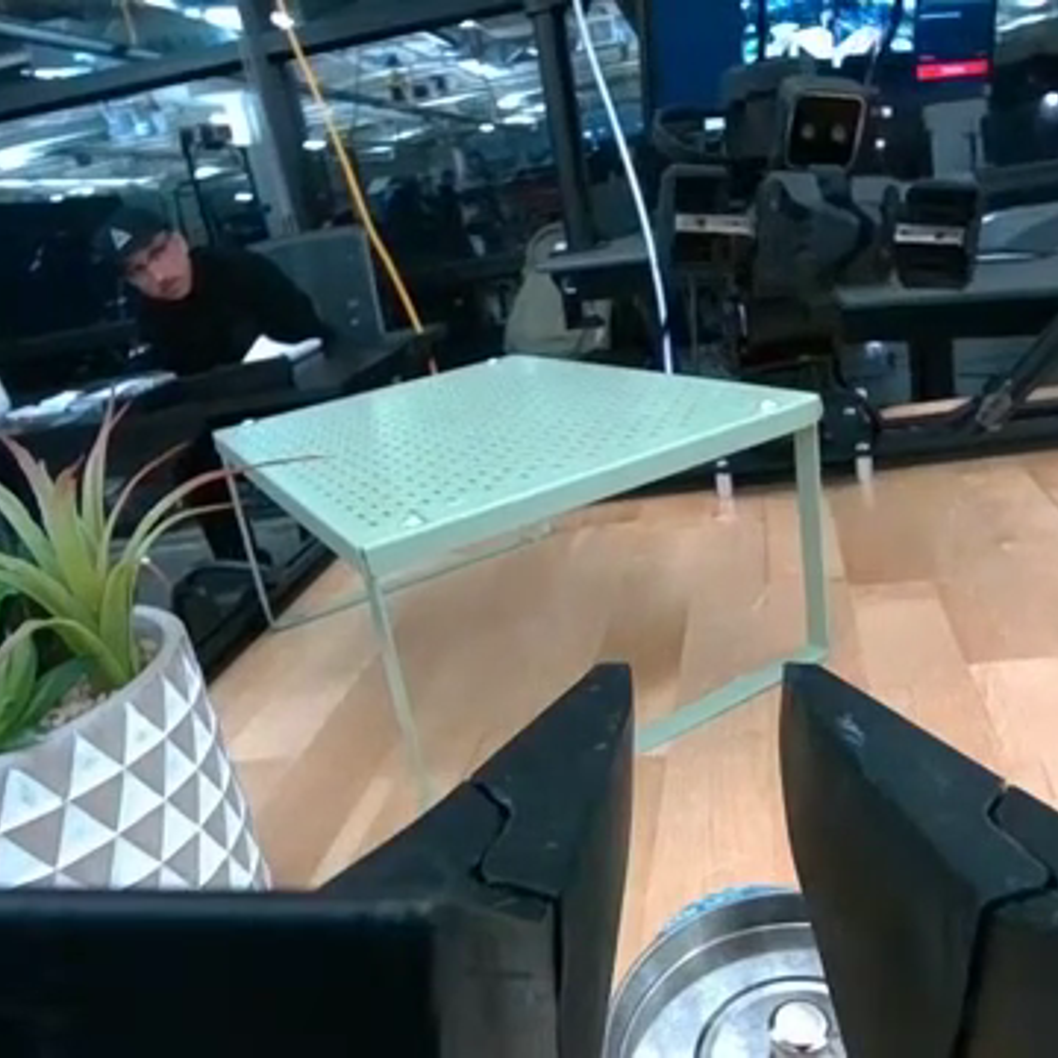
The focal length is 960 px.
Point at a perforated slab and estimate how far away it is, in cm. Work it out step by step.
Pixel: (465, 454)
Edge pixels: (284, 506), (757, 385)
Size in the image = sqrt((757 - 284)**2 + (506 - 385)**2) = 488 px
True size ~ 22.9 cm
Distance from the camera = focal length * true size / size in the image = 960 * 22.9 / 488 = 45.0 cm
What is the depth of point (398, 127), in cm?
278.7
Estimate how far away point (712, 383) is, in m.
0.488
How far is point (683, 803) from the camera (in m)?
0.389
